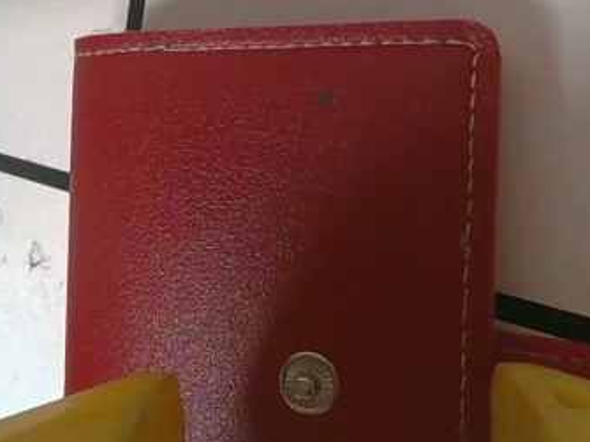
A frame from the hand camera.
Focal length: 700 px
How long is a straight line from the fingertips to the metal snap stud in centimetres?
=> I estimate 1 cm.
